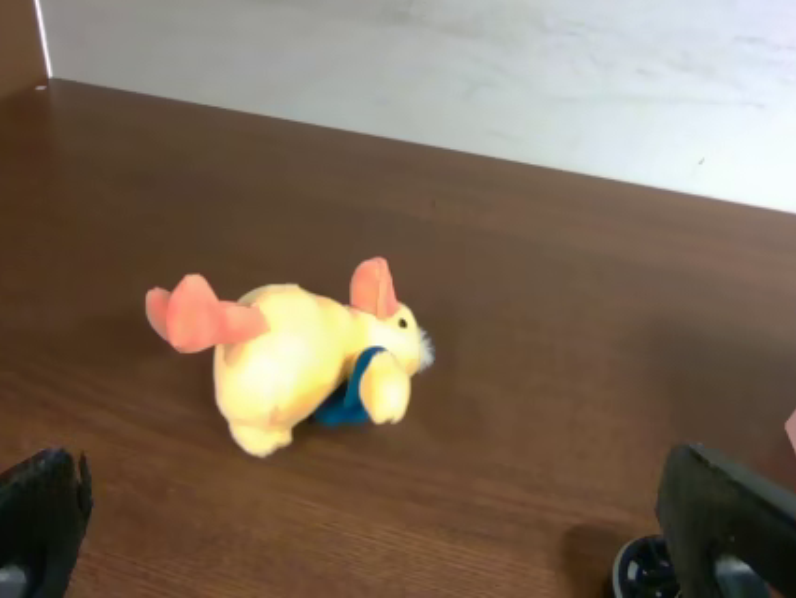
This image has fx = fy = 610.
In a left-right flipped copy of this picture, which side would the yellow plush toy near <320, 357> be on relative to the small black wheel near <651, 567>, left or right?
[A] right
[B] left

A

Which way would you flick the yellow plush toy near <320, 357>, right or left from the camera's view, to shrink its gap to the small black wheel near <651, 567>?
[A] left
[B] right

B

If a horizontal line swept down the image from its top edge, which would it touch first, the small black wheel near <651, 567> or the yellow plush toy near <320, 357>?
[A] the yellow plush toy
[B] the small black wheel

A

